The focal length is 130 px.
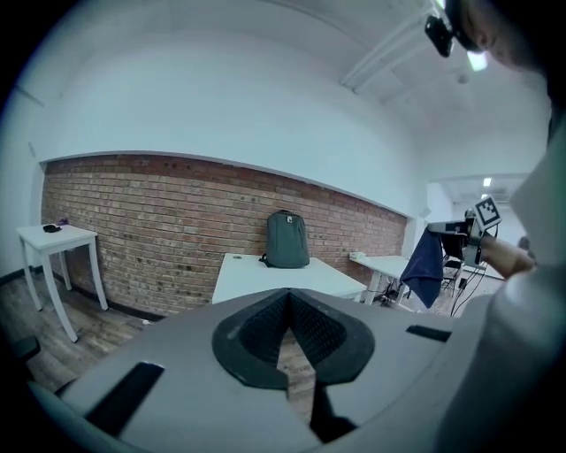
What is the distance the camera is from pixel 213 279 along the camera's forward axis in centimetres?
94.1

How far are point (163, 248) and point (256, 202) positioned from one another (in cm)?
81.3

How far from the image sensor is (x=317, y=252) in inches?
48.29

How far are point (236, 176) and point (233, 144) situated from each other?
0.782 feet

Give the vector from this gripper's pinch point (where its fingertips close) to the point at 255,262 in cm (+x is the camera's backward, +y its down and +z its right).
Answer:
(-77.1, 20.5, -20.7)

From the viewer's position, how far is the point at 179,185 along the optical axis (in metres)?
0.811

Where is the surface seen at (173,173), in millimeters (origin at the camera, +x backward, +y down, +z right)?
(-787, -381, -823)

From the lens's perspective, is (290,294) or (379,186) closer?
(290,294)

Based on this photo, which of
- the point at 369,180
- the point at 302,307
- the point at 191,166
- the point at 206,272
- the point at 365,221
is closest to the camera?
the point at 302,307

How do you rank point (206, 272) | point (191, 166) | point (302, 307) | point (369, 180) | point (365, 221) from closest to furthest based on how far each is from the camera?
point (302, 307) → point (191, 166) → point (206, 272) → point (369, 180) → point (365, 221)

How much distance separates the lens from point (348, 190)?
3.690ft

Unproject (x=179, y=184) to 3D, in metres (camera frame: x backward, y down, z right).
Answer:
(-0.809, -0.299, -0.775)

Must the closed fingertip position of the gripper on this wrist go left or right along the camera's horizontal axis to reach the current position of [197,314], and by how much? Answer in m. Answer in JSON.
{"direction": "left", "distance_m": 0.059}

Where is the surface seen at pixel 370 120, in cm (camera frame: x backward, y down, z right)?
(-116.7, -123.7, 102.9)

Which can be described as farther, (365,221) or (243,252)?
(365,221)

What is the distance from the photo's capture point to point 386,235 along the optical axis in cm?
159.5

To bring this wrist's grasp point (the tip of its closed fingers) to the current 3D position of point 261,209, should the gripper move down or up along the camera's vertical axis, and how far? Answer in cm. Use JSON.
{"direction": "up", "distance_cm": 17.6}

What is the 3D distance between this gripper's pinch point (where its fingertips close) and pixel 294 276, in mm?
676

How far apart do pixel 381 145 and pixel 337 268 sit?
60.92 inches

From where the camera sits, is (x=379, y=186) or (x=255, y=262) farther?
(x=379, y=186)

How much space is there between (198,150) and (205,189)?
280 mm

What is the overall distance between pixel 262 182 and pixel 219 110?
63.3 centimetres

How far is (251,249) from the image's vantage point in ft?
3.367

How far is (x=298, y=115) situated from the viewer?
0.894 metres

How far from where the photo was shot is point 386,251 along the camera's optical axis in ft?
5.347

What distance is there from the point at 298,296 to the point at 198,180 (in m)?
1.071

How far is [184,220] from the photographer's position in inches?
33.24
